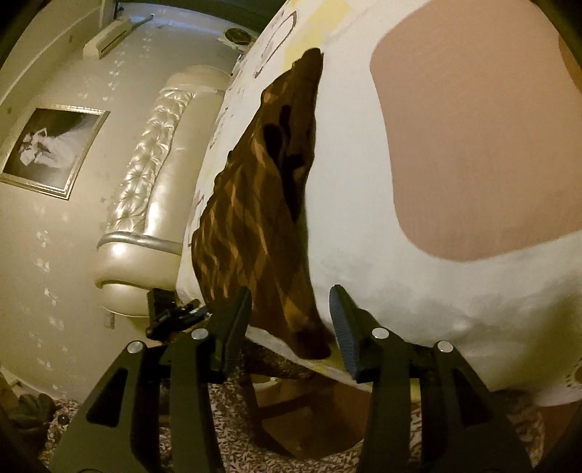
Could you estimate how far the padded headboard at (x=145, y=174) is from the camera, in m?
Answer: 1.162 metres
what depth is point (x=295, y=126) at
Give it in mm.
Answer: 180 millimetres
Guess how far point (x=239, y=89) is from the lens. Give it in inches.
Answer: 31.9 inches
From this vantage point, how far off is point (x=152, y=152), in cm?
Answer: 120.6 centimetres
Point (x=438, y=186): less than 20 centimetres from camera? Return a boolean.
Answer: true
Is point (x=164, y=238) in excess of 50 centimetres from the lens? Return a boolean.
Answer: true
